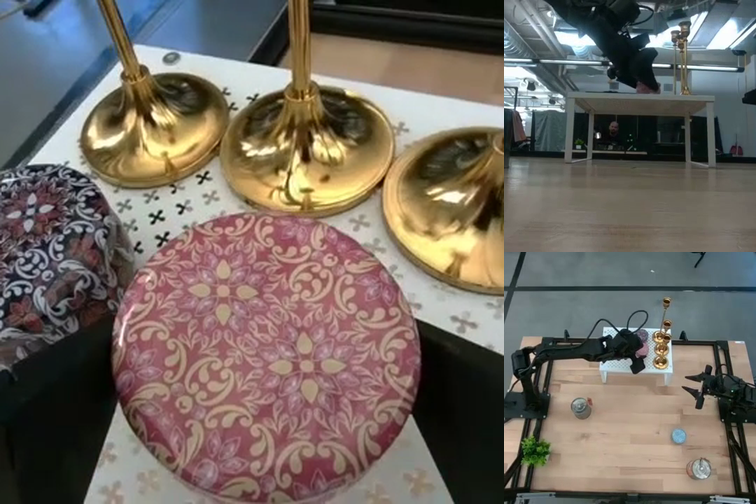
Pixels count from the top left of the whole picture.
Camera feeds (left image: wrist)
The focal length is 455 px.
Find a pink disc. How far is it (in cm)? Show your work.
Location: (265, 355)
Opposite edges: (114, 358), (419, 358)
Apparent size = 419 − 114 = 305 px
True size ≈ 5.4 cm
Depth = focal length × true size ÷ apparent size = 455 × 5.4 ÷ 305 = 8.1 cm
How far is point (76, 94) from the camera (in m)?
1.834
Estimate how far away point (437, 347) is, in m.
0.088
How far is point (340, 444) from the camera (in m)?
0.072
